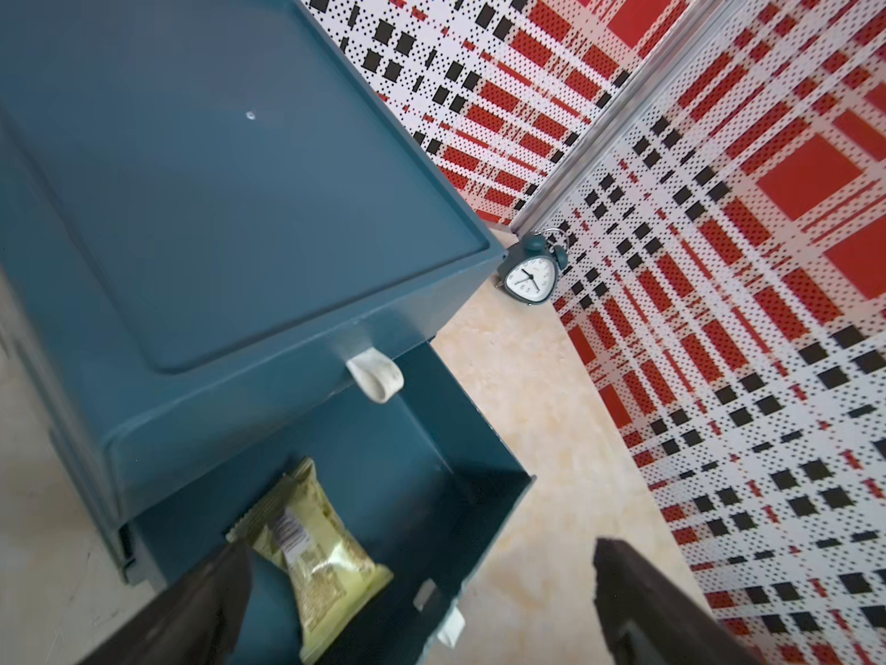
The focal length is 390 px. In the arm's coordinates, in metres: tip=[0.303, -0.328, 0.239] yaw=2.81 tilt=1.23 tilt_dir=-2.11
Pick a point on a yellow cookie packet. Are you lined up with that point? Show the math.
Yellow cookie packet: at (291, 526)
Spot straight below the gripper: (270, 628)
Error right in the image ≈ -0.005 m, ignoring height (the point only appears right of the landing spot because of the viewpoint)
Error up in the image ≈ 0.039 m
Image right, in the arm's axes = (cos(yaw), sin(yaw)) = (cos(2.81), sin(2.81)) = (-0.946, 0.326)
Image up, in the arm's axes = (-sin(yaw), cos(yaw)) = (-0.326, -0.946)
Move = error right × image right + error up × image up = -0.005 × (-0.946, 0.326) + 0.039 × (-0.326, -0.946) = (-0.008, -0.039) m
Goal = tip + move = (0.303, -0.328) + (-0.008, -0.039) = (0.295, -0.367) m
Distance to move = √((-0.008)² + (-0.039)²) = 0.040 m
Lined up (within 0.02 m)? 0.040 ≥ 0.02, so no
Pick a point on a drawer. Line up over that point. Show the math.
Drawer: at (426, 483)
Spot straight below the gripper: (270, 628)
Error right in the image ≈ 0.090 m
Error up in the image ≈ 0.086 m
Image right, in the arm's axes = (cos(yaw), sin(yaw)) = (cos(2.81), sin(2.81)) = (-0.946, 0.326)
Image up, in the arm's axes = (-sin(yaw), cos(yaw)) = (-0.326, -0.946)
Move = error right × image right + error up × image up = 0.090 × (-0.946, 0.326) + 0.086 × (-0.326, -0.946) = (-0.113, -0.052) m
Goal = tip + move = (0.303, -0.328) + (-0.113, -0.052) = (0.190, -0.380) m
Distance to move = √((-0.113)² + (-0.052)²) = 0.124 m
Lined up before moving (within 0.02 m)? 0.124 ≥ 0.02, so no
